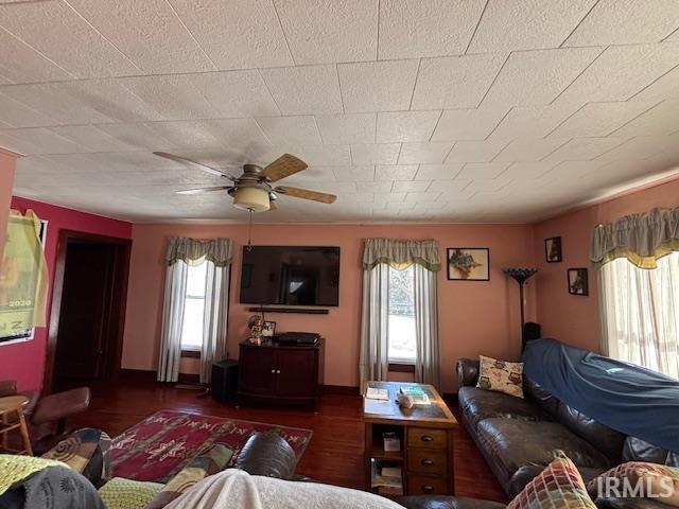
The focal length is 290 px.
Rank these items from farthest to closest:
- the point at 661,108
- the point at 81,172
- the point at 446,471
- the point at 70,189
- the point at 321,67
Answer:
the point at 70,189
the point at 81,172
the point at 446,471
the point at 661,108
the point at 321,67

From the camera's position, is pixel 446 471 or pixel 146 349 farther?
pixel 146 349

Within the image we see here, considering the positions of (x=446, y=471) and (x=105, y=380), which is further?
(x=105, y=380)

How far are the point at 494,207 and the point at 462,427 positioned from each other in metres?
2.43

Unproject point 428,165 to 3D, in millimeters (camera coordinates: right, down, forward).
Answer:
(647, -647, 2098)

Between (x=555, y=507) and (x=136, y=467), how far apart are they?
9.45ft

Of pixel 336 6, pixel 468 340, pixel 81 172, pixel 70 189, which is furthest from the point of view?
pixel 468 340

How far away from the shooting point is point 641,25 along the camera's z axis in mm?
941

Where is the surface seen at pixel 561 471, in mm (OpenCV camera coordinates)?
(745, 728, 963)

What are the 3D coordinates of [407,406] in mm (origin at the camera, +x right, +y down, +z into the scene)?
(530, 1180, 2225)

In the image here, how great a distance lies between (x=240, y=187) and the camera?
1.93 m

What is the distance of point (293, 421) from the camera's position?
3203mm

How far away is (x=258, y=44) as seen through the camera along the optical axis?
3.43 ft

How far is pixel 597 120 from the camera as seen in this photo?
1472 mm

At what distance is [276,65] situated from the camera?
1145mm

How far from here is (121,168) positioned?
2.26 meters

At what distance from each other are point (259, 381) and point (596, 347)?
12.0 ft

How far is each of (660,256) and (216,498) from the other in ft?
10.2

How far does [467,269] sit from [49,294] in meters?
5.26

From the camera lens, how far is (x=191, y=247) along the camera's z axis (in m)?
4.37

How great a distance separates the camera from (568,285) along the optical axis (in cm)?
322

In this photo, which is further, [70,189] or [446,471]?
[70,189]

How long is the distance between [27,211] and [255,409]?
3.36 metres
